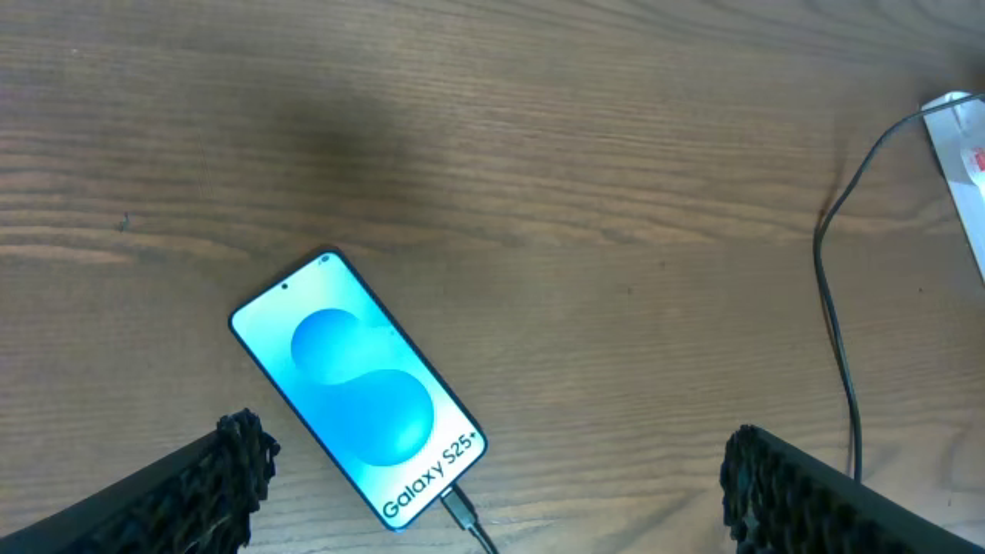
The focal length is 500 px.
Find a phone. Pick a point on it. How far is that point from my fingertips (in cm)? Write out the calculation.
Where the fingertips would meet: at (491, 454), depth ~ 9.5 cm
Phone: at (385, 416), depth ~ 29.0 cm
Ahead = object depth - fingertip depth = 29.0 - 9.5 = 19.5 cm
Right of the fingertips ~ -6.4 cm
Down from the fingertips ~ 4.7 cm
Distance = sqrt(ahead**2 + right**2 + down**2) = sqrt(19.5**2 + (-6.4)**2 + 4.7**2) = 21.1 cm
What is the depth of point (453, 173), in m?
0.352
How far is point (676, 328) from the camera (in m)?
0.371
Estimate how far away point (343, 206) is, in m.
0.324
